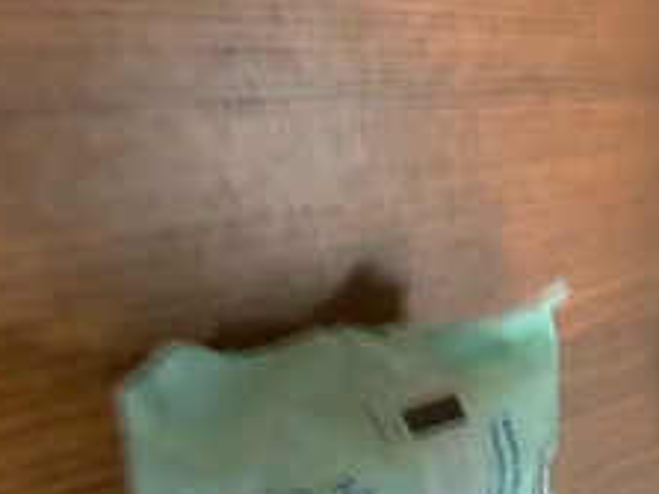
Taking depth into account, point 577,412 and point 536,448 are 6.5 cm apart.
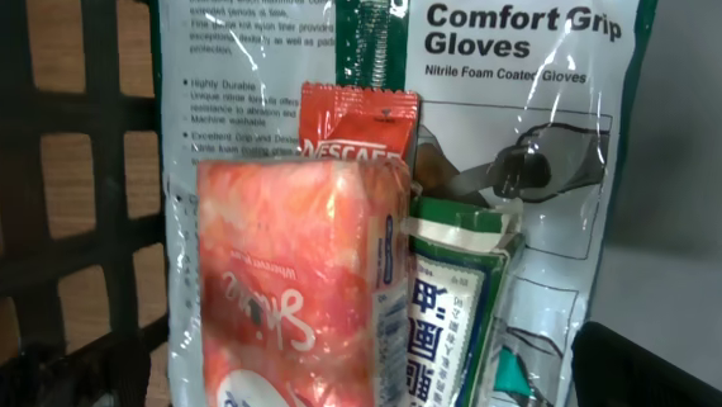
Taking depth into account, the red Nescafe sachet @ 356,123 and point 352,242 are 4.7 cm apart.
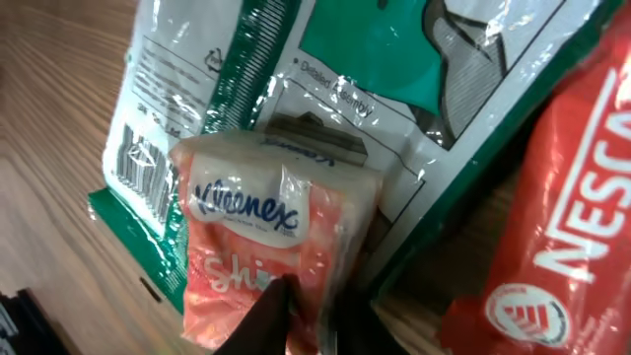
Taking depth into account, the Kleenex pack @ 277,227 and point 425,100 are 4.6 cm apart.
